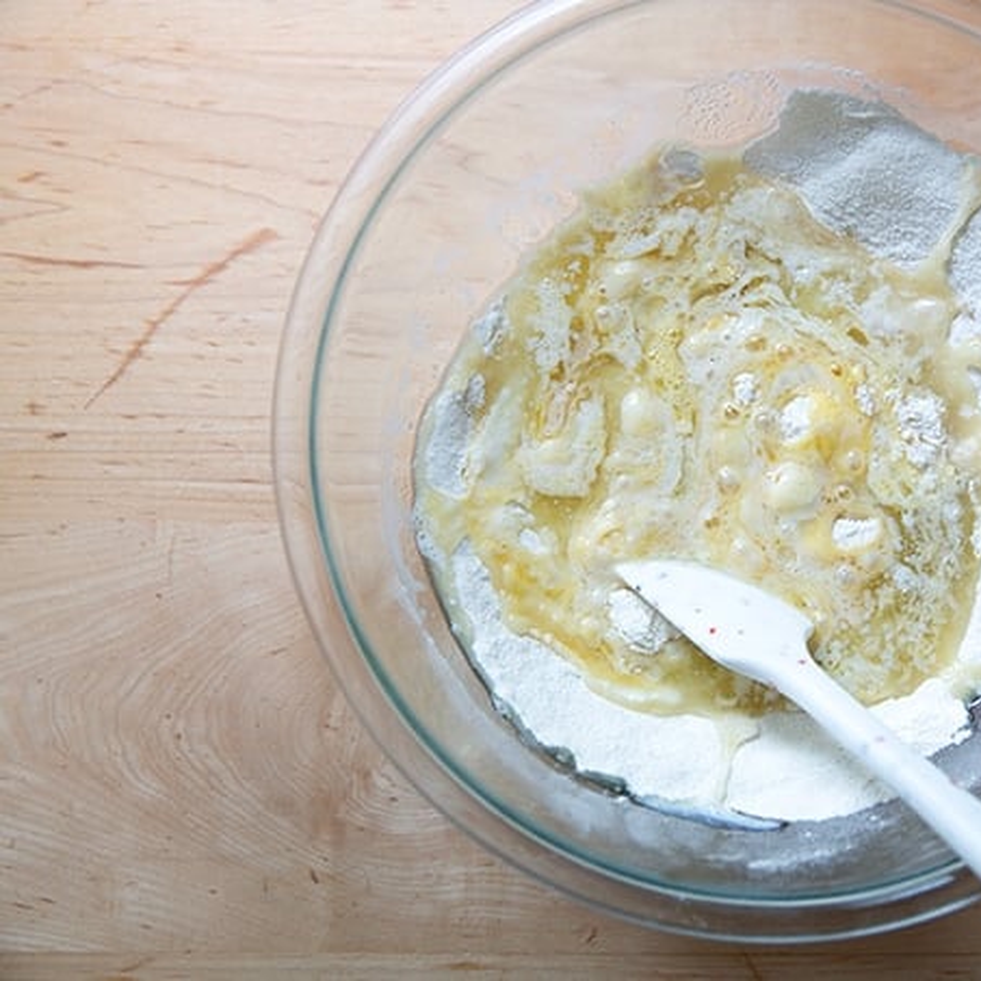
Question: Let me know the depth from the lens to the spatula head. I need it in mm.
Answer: 577 mm

